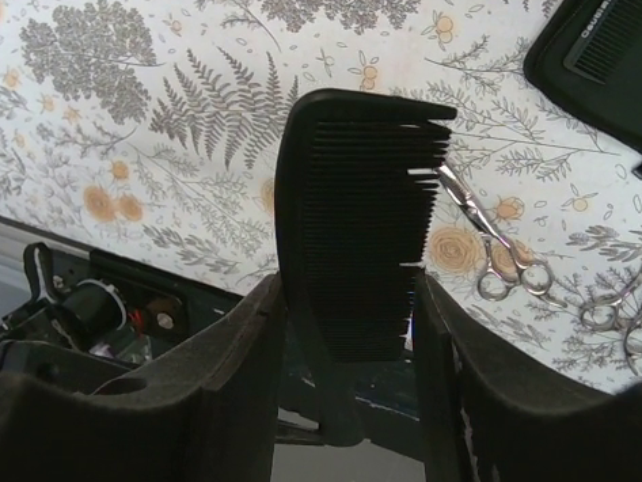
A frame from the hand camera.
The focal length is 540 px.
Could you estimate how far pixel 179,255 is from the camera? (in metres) 0.534 m
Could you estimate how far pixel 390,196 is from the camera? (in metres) 0.125 m
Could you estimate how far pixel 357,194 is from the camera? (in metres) 0.125 m
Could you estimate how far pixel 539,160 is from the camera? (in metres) 0.344 m
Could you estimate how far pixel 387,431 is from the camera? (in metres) 0.522 m
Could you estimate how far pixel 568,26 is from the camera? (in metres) 0.291 m
